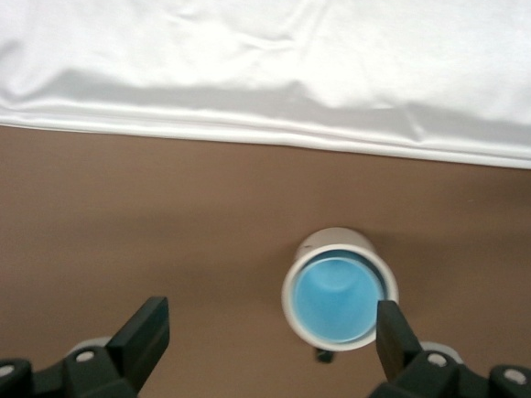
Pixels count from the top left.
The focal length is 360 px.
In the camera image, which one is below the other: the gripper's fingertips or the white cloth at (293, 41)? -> the gripper's fingertips
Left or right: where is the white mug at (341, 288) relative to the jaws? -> right
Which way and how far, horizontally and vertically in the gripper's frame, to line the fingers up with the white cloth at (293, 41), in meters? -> 0.007 m right; 0.187 m up
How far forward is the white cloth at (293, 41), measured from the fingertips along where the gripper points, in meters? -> ~0.212 m
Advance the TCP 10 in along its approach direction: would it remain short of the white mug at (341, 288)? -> no
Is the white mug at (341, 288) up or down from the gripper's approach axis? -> down
